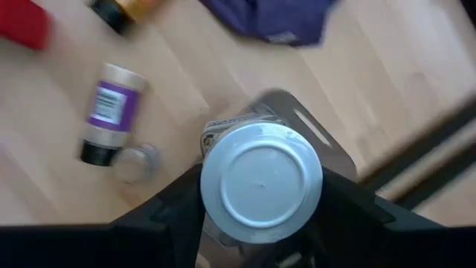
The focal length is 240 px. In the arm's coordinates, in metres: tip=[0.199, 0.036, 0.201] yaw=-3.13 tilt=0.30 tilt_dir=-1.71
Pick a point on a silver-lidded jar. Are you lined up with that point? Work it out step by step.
Silver-lidded jar: at (260, 181)
Where the gripper would land: (260, 174)
Gap right in the image ≈ -0.004 m
Gap up in the image ≈ 0.004 m
Image right, in the arm's axes = (cos(yaw), sin(yaw)) = (cos(-3.13), sin(-3.13)) = (-1.000, -0.012)
Image up, in the arm's axes = (-sin(yaw), cos(yaw)) = (0.012, -1.000)
Move = gap right × image right + gap up × image up = -0.004 × (-1.000, -0.012) + 0.004 × (0.012, -1.000) = (0.004, -0.004) m
Goal = tip + move = (0.199, 0.036) + (0.004, -0.004) = (0.203, 0.032) m
Length of the move = √(0.004² + (-0.004)²) = 0.006 m
Lined up (within 0.02 m)? 0.006 < 0.02, so yes
